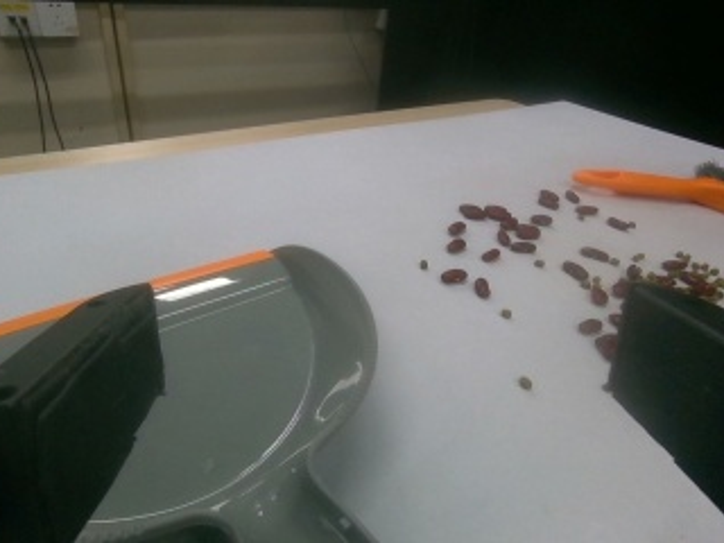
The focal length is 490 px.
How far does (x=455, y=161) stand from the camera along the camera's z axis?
0.45m

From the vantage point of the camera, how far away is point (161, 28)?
4.281 ft

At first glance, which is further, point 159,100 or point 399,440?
point 159,100

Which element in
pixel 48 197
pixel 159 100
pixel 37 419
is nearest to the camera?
pixel 37 419

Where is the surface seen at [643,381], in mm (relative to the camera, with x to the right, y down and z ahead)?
(48, 19, 86)

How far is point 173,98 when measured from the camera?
141.3 cm

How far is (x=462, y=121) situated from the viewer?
0.55 meters

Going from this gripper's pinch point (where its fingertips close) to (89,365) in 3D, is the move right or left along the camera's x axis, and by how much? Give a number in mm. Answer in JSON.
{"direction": "left", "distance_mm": 41}

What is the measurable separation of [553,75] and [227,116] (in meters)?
0.95

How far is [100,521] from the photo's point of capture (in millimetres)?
144

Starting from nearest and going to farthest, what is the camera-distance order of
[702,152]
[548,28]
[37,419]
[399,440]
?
1. [37,419]
2. [399,440]
3. [702,152]
4. [548,28]

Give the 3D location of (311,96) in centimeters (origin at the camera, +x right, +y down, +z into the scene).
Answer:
(-17.5, -59.7, 166.3)

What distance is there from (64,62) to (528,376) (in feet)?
4.56

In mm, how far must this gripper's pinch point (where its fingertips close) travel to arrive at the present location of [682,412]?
60

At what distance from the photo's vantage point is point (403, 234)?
1.055 feet

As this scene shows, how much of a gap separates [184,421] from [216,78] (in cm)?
147.9

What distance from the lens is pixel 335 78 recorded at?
1.69 metres

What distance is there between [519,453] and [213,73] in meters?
1.51

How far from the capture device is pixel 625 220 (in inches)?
14.83

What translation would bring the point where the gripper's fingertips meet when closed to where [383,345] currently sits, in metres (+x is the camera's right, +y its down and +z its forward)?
(0.006, 0.027, 0.116)

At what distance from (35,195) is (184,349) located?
196 millimetres

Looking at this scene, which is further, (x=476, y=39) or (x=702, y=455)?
(x=476, y=39)

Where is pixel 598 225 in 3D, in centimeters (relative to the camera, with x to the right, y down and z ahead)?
(17.1, -3.4, 36.4)

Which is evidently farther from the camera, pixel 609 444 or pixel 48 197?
pixel 48 197

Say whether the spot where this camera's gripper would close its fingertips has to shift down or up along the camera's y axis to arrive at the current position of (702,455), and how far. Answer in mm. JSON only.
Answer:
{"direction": "down", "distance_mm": 20}

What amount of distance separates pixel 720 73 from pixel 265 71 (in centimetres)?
117.9

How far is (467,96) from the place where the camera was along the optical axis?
4.935 feet
